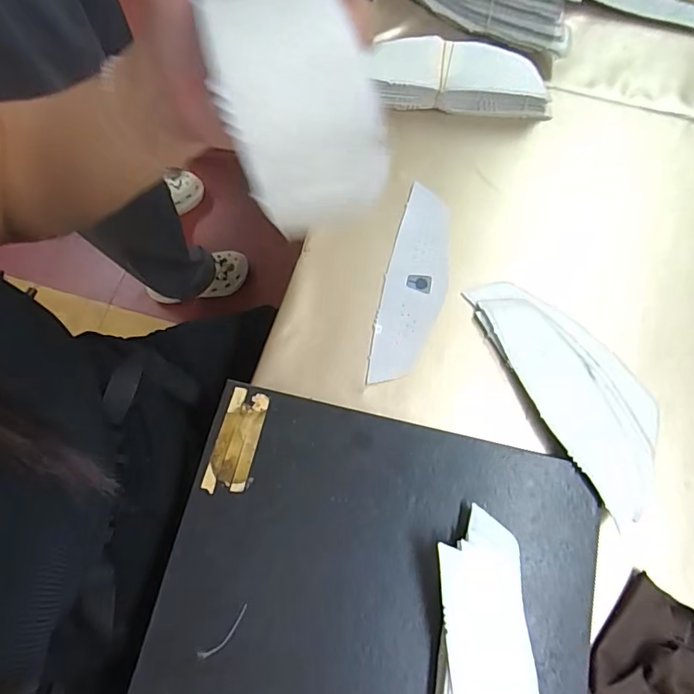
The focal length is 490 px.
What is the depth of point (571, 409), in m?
0.40
